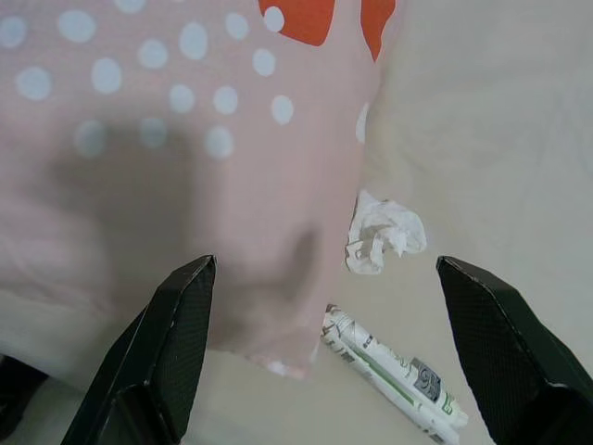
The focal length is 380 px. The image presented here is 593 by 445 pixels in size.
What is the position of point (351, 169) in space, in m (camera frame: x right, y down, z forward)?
(0.035, -0.030, 0.239)

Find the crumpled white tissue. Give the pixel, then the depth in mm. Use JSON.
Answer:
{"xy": [382, 234], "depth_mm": 288}

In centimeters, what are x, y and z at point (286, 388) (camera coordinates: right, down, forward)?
(-0.6, 11.0, 24.0)

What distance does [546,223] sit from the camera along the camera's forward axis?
0.338 m

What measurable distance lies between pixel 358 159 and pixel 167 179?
0.135 meters

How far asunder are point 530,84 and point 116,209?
1.320ft

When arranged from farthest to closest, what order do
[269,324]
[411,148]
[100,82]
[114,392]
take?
[411,148] → [269,324] → [100,82] → [114,392]

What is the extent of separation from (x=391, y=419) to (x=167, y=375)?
8.95 inches

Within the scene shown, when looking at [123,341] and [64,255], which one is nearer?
[123,341]

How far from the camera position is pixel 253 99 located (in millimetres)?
169

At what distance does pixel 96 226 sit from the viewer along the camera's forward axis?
0.476 feet

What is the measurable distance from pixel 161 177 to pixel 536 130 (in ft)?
1.193

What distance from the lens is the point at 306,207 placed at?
0.201 meters

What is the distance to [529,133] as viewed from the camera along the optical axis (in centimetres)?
35.9

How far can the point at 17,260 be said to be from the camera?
14.0cm

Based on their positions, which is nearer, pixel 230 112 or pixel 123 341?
pixel 123 341

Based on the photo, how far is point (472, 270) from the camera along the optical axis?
0.097 m

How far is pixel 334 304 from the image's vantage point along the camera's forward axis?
0.871 feet
